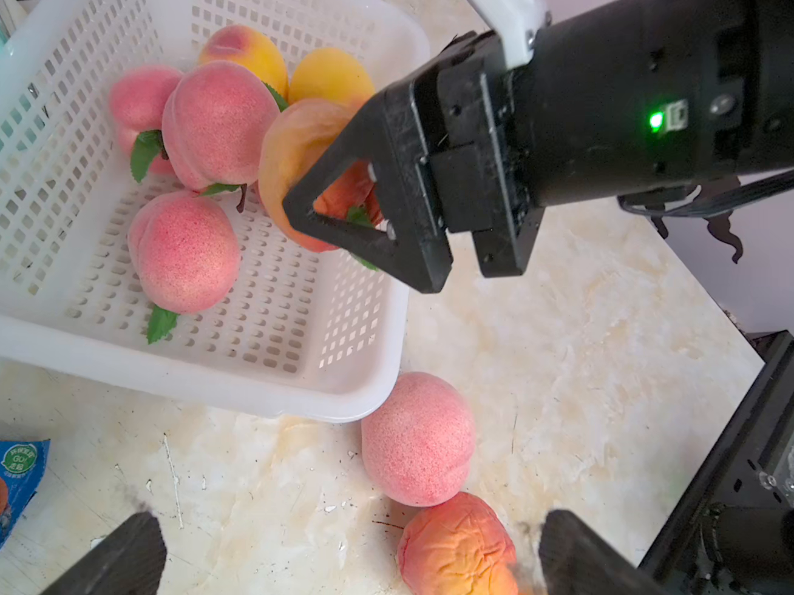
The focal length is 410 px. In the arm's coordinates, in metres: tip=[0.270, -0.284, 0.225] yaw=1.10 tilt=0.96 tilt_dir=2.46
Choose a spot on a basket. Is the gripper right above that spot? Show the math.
Basket: at (138, 369)
Going straight down, the gripper lands at: (259, 526)
Offset right in the picture ≈ -0.072 m
Offset up in the picture ≈ 0.064 m
Picture right, in the arm's axes = (cos(yaw), sin(yaw)) = (cos(1.10), sin(1.10)) = (0.454, 0.891)
Picture up, in the arm's axes = (-sin(yaw), cos(yaw)) = (-0.891, 0.454)
Move = offset right × picture right + offset up × picture up = -0.072 × (0.454, 0.891) + 0.064 × (-0.891, 0.454) = (-0.090, -0.035) m
New position = tip + move = (0.270, -0.284) + (-0.090, -0.035) = (0.180, -0.319) m
Length of the move = √((-0.090)² + (-0.035)²) = 0.097 m
Lined up (within 0.02 m)? 0.097 ≥ 0.02, so no
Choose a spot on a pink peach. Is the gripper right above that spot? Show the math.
Pink peach: at (417, 440)
Going straight down, the gripper lands at: (259, 526)
Offset right in the picture ≈ 0.086 m
Offset up in the picture ≈ 0.046 m
Picture right, in the arm's axes = (cos(yaw), sin(yaw)) = (cos(1.10), sin(1.10)) = (0.454, 0.891)
Picture up, in the arm's axes = (-sin(yaw), cos(yaw)) = (-0.891, 0.454)
Move = offset right × picture right + offset up × picture up = 0.086 × (0.454, 0.891) + 0.046 × (-0.891, 0.454) = (-0.002, 0.098) m
New position = tip + move = (0.270, -0.284) + (-0.002, 0.098) = (0.268, -0.186) m
Length of the move = √((-0.002)² + 0.098²) = 0.098 m
Lined up (within 0.02 m)? 0.098 ≥ 0.02, so no
